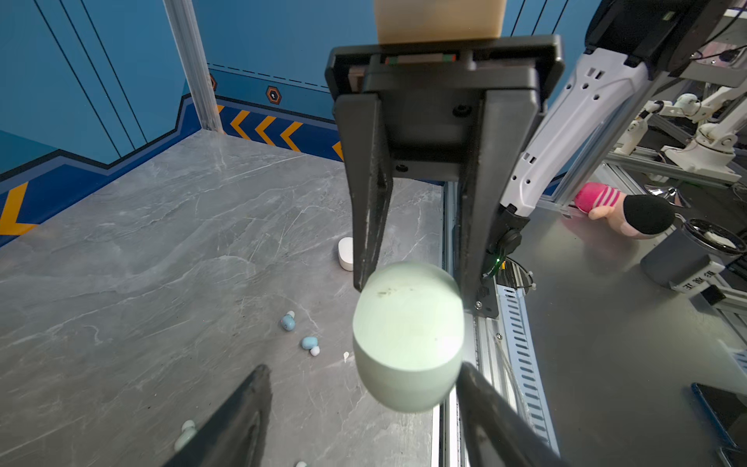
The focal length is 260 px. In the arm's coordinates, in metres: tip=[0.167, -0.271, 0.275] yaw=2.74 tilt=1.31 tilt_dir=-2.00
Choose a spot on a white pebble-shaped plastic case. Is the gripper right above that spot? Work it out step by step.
White pebble-shaped plastic case: at (408, 318)
Going straight down, the gripper lands at: (361, 379)
Offset right in the image ~ 0.015 m
Offset up in the image ~ 0.012 m
Image right, in the arm's axes = (cos(yaw), sin(yaw)) = (cos(2.74), sin(2.74)) = (-0.920, 0.391)
Image up, in the arm's axes = (-sin(yaw), cos(yaw)) = (-0.391, -0.920)
Move = offset right * image right + offset up * image up = 0.015 * (-0.920, 0.391) + 0.012 * (-0.391, -0.920) = (-0.018, -0.005) m
Goal = tip + move = (0.167, -0.271) + (-0.018, -0.005) = (0.149, -0.276) m
Distance to move = sqrt((-0.018)**2 + (-0.005)**2) = 0.019 m
Lined up (within 0.02 m)? 0.019 < 0.02, so yes
